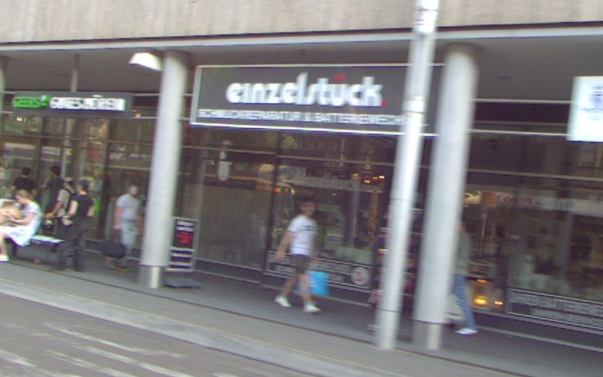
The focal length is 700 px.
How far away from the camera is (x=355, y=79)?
9.92 m

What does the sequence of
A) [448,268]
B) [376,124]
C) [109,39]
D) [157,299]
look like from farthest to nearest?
[109,39], [157,299], [376,124], [448,268]

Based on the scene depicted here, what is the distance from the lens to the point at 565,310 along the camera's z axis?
35.8ft

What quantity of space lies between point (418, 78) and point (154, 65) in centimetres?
523

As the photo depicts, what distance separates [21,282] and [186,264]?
9.56ft

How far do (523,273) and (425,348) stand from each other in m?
3.70

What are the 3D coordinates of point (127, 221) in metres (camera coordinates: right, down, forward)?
(-3.38, 0.64, 14.00)

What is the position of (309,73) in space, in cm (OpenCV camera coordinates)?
(14, -161, 1038)

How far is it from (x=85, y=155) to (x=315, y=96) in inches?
647

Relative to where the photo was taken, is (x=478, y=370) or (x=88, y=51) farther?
(x=88, y=51)

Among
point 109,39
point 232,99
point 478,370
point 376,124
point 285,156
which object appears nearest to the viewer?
point 478,370

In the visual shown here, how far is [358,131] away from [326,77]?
38.9 inches

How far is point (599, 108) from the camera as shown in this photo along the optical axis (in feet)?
26.3

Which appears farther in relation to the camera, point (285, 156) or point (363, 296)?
point (285, 156)

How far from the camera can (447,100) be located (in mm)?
8947

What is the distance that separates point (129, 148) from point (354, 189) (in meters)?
9.28

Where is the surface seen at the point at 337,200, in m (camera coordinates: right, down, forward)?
(0.82, 0.26, 15.54)

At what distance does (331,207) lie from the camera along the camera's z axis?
13995mm

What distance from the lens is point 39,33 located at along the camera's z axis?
13.5 meters

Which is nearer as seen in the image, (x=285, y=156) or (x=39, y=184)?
(x=285, y=156)

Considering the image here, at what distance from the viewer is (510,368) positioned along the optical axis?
7.98m

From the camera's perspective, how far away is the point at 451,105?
8900 mm

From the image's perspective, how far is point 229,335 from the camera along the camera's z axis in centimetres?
783
